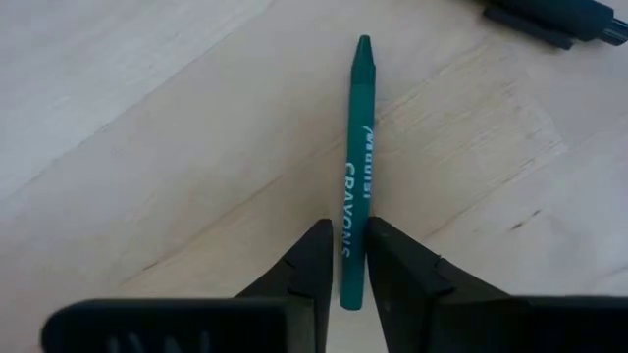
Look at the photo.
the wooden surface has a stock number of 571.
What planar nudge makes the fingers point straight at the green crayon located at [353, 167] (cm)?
Right 0.1 cm / up 2.7 cm.

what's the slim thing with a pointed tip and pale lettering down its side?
it's a green crayon.

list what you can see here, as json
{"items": ["green crayon", "black gripper fingers", "dark pen-like object with a clip, partly in view", "light wooden surface"]}

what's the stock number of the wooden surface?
the wooden surface's stock number is 571.

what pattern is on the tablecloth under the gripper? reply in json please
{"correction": "there's no tablecloth in view, just a bare, light wooden surface"}

